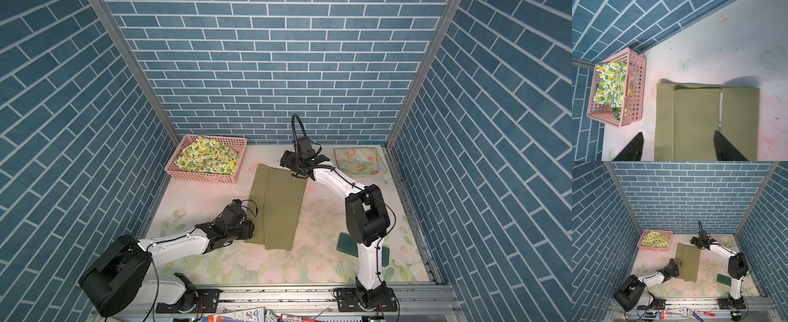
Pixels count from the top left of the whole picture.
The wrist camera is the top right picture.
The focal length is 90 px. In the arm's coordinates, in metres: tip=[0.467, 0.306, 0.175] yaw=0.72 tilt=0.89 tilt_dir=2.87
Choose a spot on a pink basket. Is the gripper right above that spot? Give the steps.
Pink basket: pixel (635, 86)
Spot straight below the gripper: (712, 120)
Gap right in the image ≈ -0.252 m
Gap up in the image ≈ 0.101 m
Image right, in the arm's axes = (cos(yaw), sin(yaw)) = (cos(0.72), sin(0.72)) = (0.752, 0.659)
Image up, in the arm's axes = (-sin(yaw), cos(yaw)) = (-0.659, 0.752)
Move = gap right × image right + gap up × image up = -0.252 × (0.752, 0.659) + 0.101 × (-0.659, 0.752) = (-0.256, -0.090) m
Goal = tip + move = (0.467, 0.306) + (-0.256, -0.090) = (0.211, 0.216) m
Length of the move = √((-0.256)² + (-0.090)²) = 0.271 m
Lined up (within 0.02 m)? 0.271 ≥ 0.02, so no
